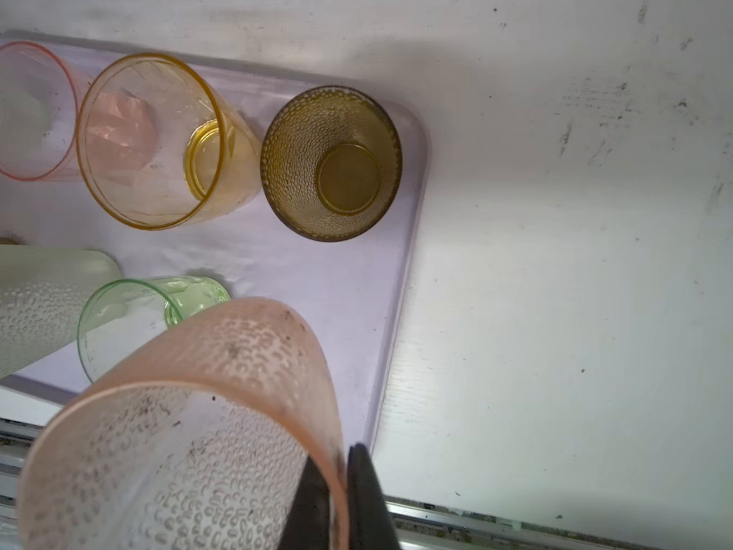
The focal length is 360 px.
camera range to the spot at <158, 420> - 12.2 cm.
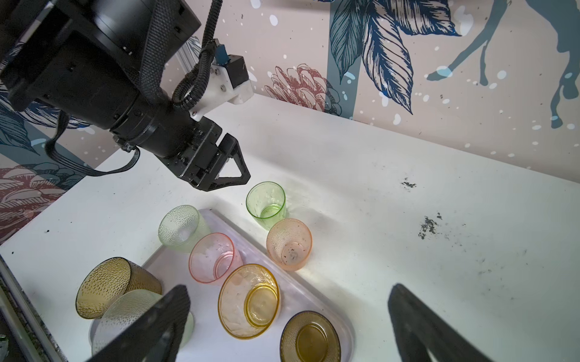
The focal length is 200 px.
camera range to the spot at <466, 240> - 36.6 cm.
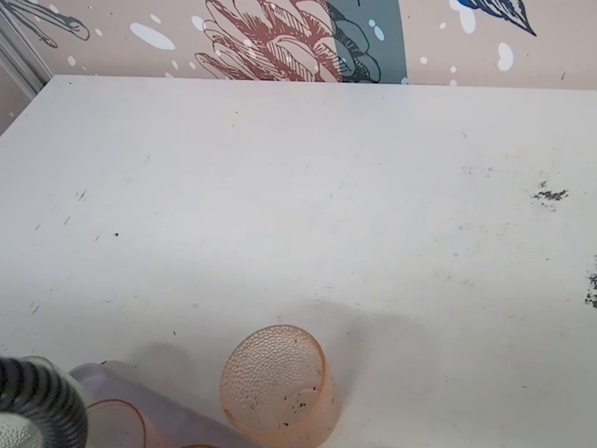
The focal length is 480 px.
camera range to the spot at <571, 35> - 47.6 cm.
